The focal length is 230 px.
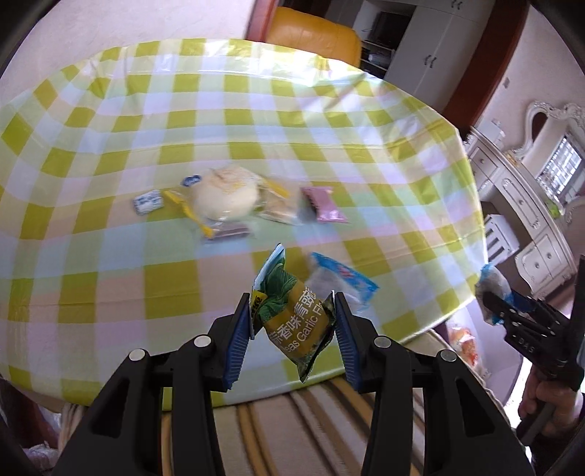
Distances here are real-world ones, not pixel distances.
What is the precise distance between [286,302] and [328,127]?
43.7cm

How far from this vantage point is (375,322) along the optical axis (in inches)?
8.59

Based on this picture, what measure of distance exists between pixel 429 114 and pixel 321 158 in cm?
30.3

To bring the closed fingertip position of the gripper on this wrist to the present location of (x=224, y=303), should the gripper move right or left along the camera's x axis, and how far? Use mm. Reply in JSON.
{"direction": "left", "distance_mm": 62}

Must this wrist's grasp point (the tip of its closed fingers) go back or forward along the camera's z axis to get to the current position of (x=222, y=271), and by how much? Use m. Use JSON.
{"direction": "forward", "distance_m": 0.078}

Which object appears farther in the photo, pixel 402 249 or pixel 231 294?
pixel 402 249

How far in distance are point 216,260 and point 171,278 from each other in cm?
4.9

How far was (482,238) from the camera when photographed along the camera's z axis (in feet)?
1.095

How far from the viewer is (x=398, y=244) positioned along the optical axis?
0.981ft

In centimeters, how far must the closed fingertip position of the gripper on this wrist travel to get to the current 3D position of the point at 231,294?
8.8

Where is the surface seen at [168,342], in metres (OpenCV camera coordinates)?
(-0.105, 0.083, 0.155)

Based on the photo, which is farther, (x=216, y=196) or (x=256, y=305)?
(x=216, y=196)

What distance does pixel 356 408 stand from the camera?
0.453ft

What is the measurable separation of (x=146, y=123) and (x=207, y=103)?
130 millimetres

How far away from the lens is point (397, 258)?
11.13 inches

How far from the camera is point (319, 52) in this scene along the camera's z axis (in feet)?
3.233

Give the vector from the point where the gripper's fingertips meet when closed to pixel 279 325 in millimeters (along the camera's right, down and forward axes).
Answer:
(-6, 3, -31)

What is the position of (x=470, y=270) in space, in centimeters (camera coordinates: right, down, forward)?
(33.0, 4.9, 32.3)

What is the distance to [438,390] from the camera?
5.0 cm

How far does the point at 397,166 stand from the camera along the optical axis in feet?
1.380

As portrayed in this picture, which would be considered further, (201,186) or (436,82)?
(436,82)

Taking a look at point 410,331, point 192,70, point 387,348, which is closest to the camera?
point 387,348

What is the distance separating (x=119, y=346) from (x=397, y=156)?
21.72 inches

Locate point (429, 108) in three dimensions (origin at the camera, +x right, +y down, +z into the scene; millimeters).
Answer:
(320, -318, 391)

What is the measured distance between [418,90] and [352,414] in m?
2.265

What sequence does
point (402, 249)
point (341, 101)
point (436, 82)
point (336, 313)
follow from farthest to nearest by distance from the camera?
point (436, 82)
point (341, 101)
point (402, 249)
point (336, 313)

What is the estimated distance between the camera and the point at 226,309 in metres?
0.188
